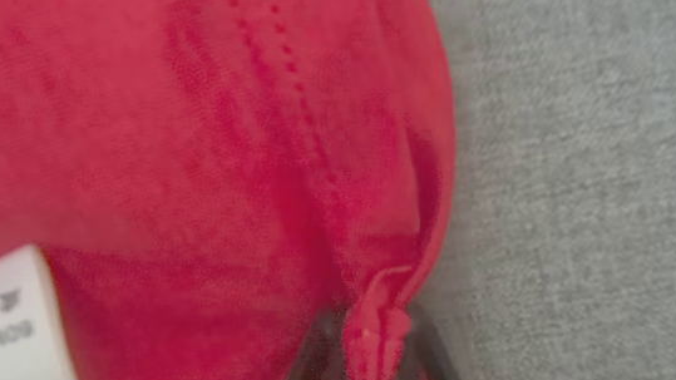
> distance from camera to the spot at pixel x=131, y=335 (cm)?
9.5 centimetres from the camera.
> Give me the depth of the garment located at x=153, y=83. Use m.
Looks like 0.091 metres.
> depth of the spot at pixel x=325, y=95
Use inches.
Maybe 3.5 inches.
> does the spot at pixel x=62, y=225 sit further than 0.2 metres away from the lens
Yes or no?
No
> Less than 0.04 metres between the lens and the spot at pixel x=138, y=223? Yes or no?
No
